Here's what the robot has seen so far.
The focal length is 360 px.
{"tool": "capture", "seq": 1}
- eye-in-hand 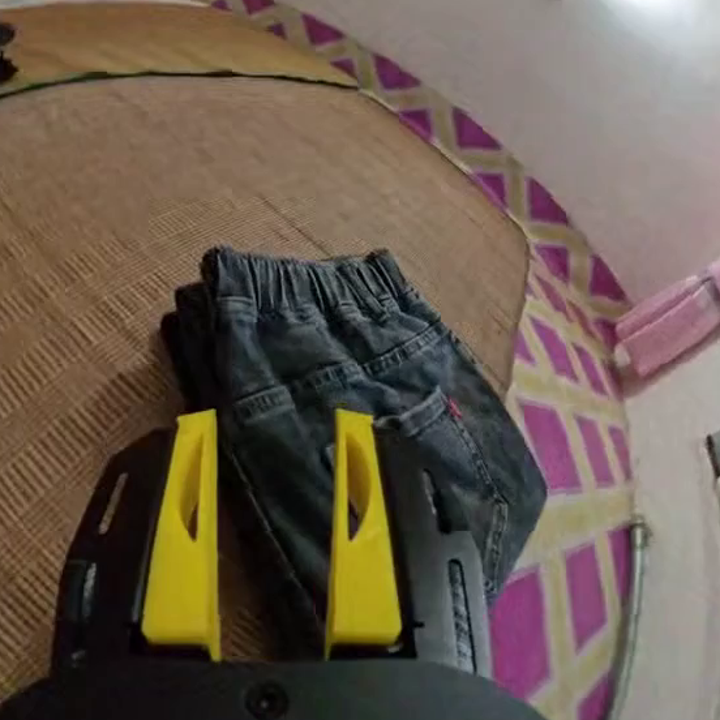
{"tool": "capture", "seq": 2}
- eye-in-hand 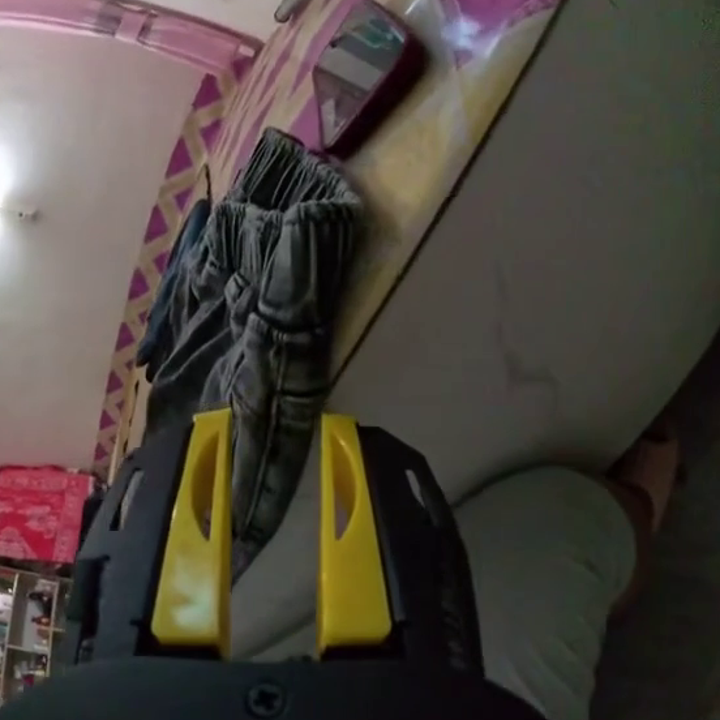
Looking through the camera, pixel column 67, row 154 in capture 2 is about 128.3 centimetres away.
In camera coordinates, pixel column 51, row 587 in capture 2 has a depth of 174.6 centimetres.
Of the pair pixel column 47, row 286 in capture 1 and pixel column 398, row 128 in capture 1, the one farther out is pixel column 398, row 128 in capture 1.
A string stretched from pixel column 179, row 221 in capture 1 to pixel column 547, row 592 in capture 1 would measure 64.7 centimetres.
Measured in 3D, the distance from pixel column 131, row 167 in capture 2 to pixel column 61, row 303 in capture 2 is 88.5 centimetres.
